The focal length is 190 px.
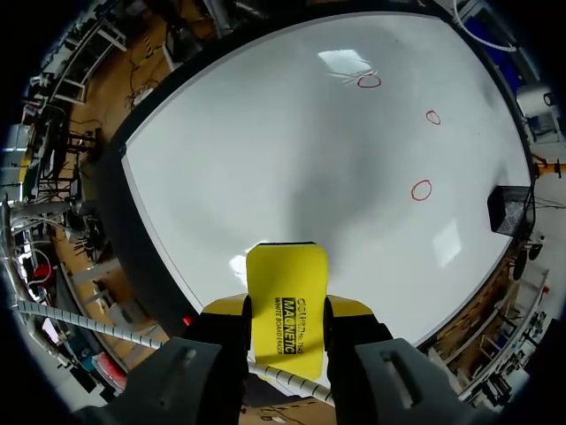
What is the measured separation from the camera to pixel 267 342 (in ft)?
0.304

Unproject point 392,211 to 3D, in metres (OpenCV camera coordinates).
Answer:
(0.128, -0.007, 0.203)

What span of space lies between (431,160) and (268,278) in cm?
25.3

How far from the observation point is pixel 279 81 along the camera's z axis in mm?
194

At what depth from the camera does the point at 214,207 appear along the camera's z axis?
0.215 metres

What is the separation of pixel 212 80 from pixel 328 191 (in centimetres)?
22.7

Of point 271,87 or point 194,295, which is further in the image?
point 194,295

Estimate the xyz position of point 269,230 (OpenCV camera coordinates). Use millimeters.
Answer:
(-21, 16, 214)

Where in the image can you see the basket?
(507, 209)

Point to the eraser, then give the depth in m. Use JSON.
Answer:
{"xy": [286, 297], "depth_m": 0.096}

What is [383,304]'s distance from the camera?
215mm

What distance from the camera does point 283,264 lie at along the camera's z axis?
0.324 feet

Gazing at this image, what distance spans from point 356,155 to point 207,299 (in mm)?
273

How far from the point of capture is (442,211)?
0.197m

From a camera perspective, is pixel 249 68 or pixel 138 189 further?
pixel 138 189

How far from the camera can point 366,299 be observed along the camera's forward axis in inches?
8.50

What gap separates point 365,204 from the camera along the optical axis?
20.4cm

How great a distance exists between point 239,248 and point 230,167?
9.7cm
